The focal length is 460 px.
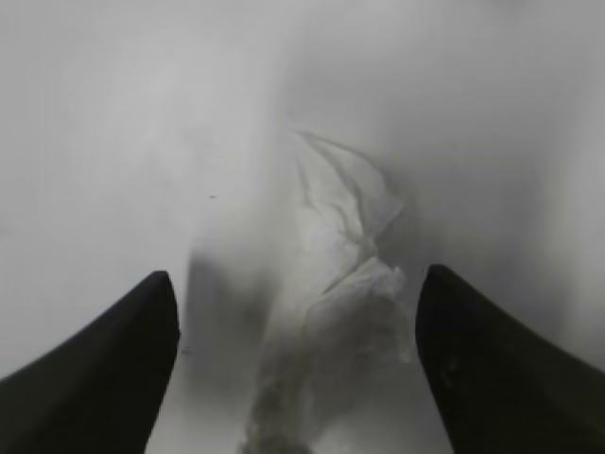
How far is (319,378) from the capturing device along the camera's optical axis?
146 mm

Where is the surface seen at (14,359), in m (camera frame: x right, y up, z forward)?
(-0.089, -0.046, 0.143)

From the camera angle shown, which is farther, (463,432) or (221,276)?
(221,276)

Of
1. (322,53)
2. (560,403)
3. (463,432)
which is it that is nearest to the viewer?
(560,403)

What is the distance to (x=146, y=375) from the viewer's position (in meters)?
0.099

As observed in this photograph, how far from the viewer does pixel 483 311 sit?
9.4 centimetres

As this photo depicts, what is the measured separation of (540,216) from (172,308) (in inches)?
4.33

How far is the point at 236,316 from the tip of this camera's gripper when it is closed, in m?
0.032

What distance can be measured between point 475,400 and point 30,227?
128mm

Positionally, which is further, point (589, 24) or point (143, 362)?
point (589, 24)

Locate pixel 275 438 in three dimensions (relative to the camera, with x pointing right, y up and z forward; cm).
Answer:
(-0.9, -7.3, 14.9)

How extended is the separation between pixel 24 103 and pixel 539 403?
146 mm

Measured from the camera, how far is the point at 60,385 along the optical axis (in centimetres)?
7.2

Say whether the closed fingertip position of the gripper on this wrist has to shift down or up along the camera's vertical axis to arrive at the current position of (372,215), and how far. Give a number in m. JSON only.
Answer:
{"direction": "up", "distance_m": 0.024}

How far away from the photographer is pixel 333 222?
0.462 feet

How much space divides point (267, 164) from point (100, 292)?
0.064 metres

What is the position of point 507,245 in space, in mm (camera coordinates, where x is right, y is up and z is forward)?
(62, -11, 143)

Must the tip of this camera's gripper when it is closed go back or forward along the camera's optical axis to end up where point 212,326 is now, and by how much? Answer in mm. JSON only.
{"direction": "forward", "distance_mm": 24}

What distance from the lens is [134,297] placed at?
102mm

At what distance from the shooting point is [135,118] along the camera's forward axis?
136mm

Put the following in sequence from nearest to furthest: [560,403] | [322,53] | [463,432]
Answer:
[560,403] → [463,432] → [322,53]

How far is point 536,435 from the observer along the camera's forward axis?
0.067 meters

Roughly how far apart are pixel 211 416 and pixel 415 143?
0.106 m

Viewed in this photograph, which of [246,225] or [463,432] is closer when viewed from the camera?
[463,432]

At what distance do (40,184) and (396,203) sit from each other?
0.348ft

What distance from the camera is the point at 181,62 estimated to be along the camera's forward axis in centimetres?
13.5

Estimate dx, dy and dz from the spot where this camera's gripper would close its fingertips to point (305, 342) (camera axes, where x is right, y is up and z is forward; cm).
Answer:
(0.2, -1.5, 2.2)
